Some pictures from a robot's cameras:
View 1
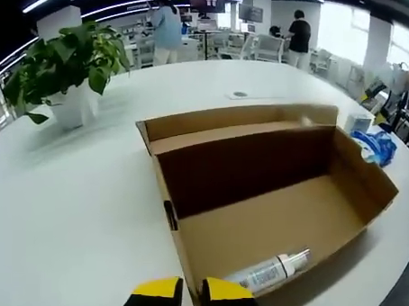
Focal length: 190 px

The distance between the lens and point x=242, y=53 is 232 cm.
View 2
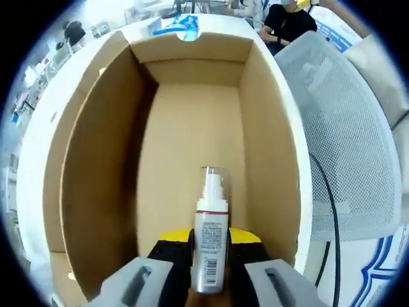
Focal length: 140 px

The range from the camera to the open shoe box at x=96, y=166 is 9 cm.
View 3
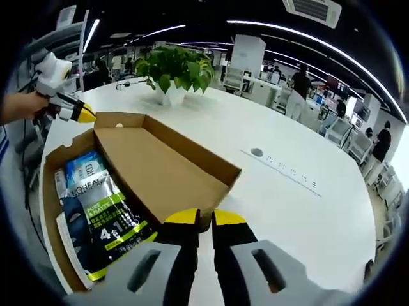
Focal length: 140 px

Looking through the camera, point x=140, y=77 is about 131 cm away.
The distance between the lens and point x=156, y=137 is 32 cm.
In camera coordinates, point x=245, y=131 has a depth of 48 cm.
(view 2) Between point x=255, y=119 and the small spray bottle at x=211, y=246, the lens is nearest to the small spray bottle at x=211, y=246.
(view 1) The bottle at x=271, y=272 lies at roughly 15 cm from the camera.
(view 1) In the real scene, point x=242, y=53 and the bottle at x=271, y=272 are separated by 268 cm, point to point.
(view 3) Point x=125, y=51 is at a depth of 390 cm.
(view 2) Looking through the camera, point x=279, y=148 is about 9 cm away.
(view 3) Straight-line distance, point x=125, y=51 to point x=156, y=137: 654 cm.
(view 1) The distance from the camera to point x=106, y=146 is 37 cm.
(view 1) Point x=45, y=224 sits 21 cm from the camera.
